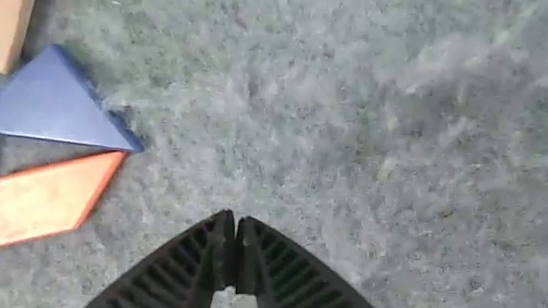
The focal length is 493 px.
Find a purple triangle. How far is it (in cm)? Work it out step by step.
Pixel: (50, 107)
Edge pixels: (48, 140), (60, 47)
Apparent size = sqrt((60 - 48)^2 + (140 - 47)^2) = 94 px
Physical size ≈ 3.4 cm
Distance from the camera = focal length * physical size / apparent size = 493 * 3.4 / 94 = 17.8 cm
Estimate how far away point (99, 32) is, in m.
0.19
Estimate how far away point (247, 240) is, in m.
0.12
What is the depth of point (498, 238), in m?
0.21
